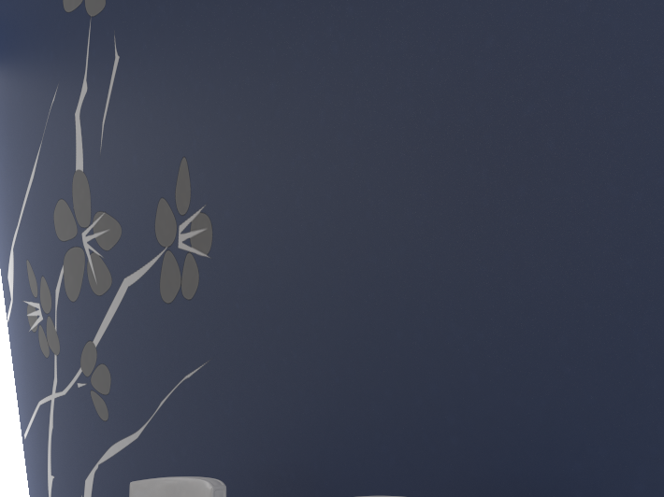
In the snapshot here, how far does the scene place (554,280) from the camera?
2102mm

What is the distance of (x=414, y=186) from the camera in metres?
2.43

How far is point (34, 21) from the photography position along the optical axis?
4466 millimetres

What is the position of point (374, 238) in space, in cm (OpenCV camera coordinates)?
(13, -3, 258)

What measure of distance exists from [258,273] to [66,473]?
2.26 m

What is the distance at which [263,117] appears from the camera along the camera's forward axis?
2.96 meters

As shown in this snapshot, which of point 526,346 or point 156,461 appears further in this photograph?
point 156,461

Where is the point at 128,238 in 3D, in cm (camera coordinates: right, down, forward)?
(-94, -5, 382)

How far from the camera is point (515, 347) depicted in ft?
7.25

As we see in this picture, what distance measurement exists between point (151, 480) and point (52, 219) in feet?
6.58

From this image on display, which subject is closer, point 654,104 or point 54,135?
point 654,104

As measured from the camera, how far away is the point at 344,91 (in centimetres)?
263

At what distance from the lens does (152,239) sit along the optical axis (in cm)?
365

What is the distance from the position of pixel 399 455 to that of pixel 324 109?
113cm

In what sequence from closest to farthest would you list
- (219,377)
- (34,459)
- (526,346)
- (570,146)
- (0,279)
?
(570,146) → (526,346) → (219,377) → (34,459) → (0,279)

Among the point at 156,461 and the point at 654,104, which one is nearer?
the point at 654,104

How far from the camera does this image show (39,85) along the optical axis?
4.48m

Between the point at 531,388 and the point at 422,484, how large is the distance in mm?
539

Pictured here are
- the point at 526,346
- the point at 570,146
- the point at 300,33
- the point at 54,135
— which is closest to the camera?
the point at 570,146

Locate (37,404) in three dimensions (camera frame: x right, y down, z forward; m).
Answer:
(-1.72, 0.91, 4.85)

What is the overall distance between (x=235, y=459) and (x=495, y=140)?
1.76m

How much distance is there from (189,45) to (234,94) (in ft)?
1.24

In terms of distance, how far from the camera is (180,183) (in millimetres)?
3432
